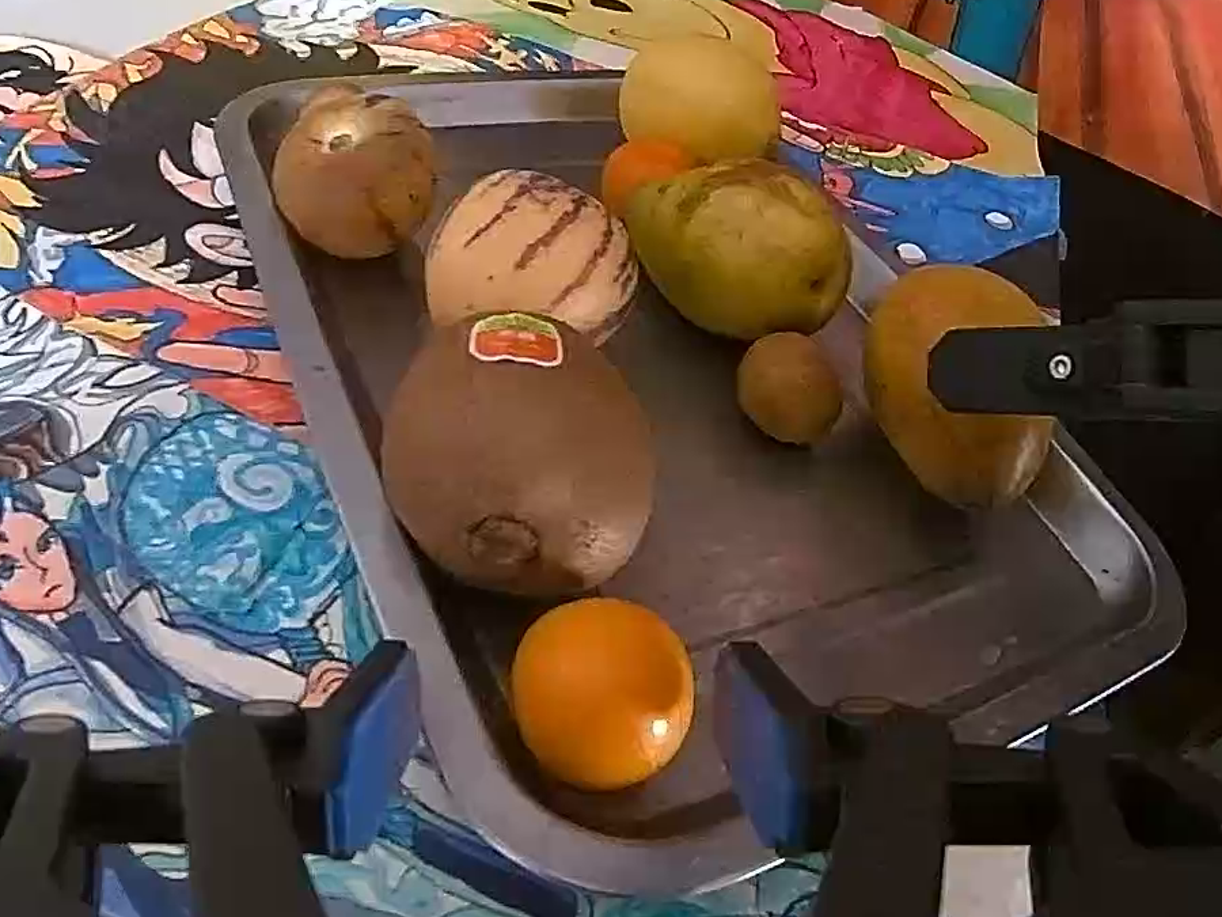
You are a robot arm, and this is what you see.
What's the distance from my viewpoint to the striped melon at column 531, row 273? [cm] I'd say 23.5 cm.
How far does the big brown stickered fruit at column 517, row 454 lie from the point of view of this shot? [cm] It's roughly 18.1 cm from the lens.
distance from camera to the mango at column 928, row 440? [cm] Its depth is about 24.0 cm.
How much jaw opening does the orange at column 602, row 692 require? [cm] 3.3 cm wide.
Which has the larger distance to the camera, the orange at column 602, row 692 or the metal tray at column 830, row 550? The metal tray lies farther out.
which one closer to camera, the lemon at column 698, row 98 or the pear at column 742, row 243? the pear
